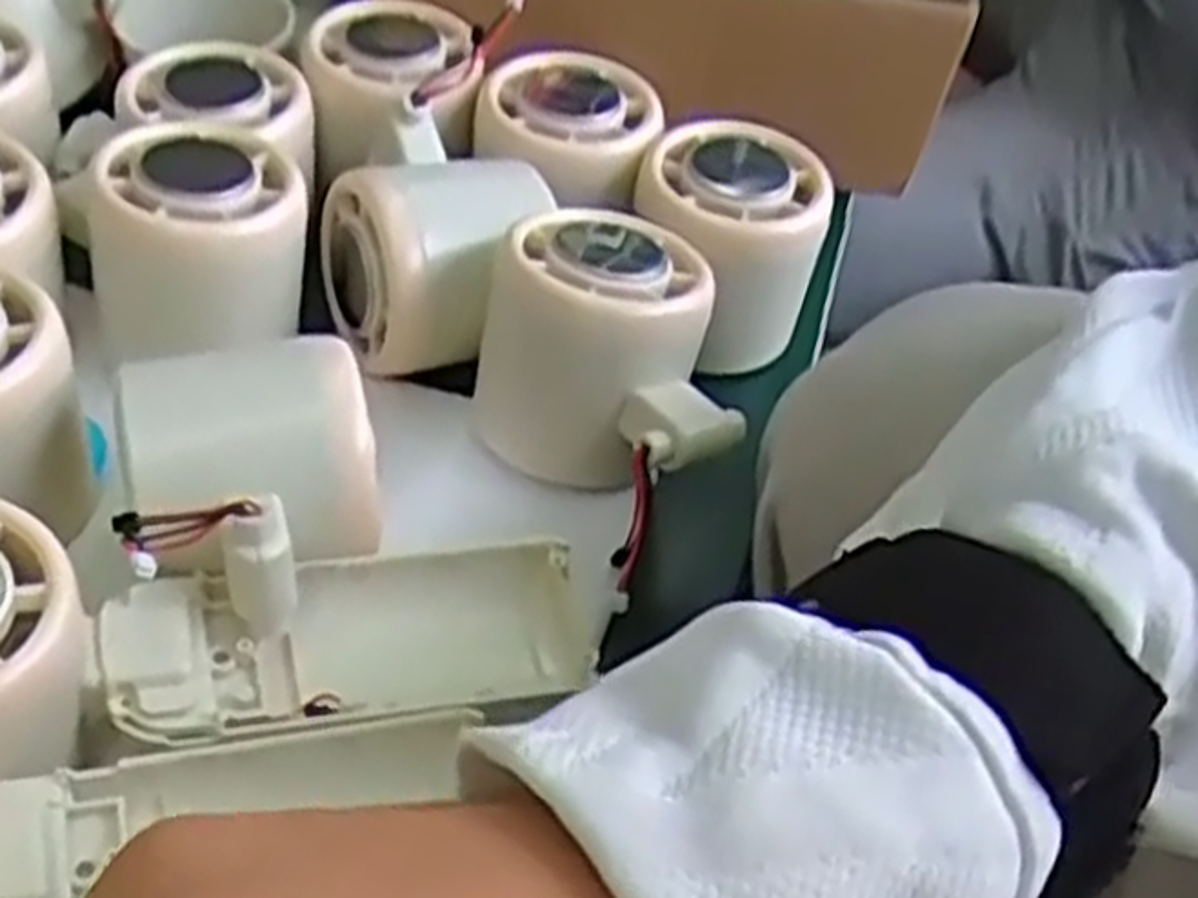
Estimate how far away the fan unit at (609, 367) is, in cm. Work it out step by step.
Opposite edges: (598, 209), (598, 491)
Actual size ≈ 7.4 cm
Size in the image = 491 - 209 = 282 px
Focal length ≈ 1370 px
Depth = focal length × actual size / size in the image = 1370 × 7.4 / 282 = 36.0 cm
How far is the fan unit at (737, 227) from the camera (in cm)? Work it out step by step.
Opposite edges: (723, 118), (723, 377)
Actual size ≈ 7.8 cm
Size in the image = 377 - 118 = 259 px
Depth = focal length × actual size / size in the image = 1370 × 7.8 / 259 = 41.3 cm
